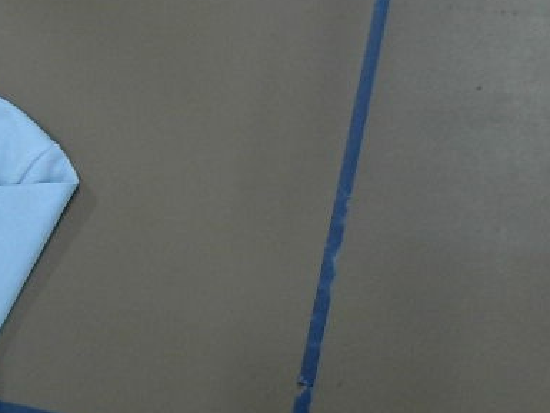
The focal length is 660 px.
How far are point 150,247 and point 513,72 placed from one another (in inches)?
10.63

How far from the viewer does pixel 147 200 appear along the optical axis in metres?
0.464

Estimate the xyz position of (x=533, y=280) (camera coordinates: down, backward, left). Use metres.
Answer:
(0.045, -0.394, -0.159)

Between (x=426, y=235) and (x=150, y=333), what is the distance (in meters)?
0.191

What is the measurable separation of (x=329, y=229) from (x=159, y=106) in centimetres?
15.4

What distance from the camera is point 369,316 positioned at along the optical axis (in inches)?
16.09

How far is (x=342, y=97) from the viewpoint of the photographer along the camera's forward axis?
1.491ft

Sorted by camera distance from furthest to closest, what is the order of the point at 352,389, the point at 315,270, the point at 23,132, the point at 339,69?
1. the point at 23,132
2. the point at 339,69
3. the point at 315,270
4. the point at 352,389

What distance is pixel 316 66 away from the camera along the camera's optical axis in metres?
0.465

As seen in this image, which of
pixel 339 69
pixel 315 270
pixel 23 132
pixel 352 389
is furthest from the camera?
pixel 23 132

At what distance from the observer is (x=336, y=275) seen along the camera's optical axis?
0.421m

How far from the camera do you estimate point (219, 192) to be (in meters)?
0.454

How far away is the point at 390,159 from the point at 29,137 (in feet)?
0.848

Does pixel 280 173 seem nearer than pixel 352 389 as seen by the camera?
No

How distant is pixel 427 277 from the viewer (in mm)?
408

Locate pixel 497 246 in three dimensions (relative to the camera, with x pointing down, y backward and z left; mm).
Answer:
(25, -404, -140)

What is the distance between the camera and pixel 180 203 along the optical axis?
1.503 ft

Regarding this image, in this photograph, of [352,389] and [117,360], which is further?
[117,360]

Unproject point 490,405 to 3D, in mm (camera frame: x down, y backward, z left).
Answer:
(118, -379, -128)

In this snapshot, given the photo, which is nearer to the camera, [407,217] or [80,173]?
[407,217]

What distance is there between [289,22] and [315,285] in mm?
191

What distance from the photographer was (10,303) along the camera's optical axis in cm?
46.3

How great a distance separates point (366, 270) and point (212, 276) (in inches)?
4.02
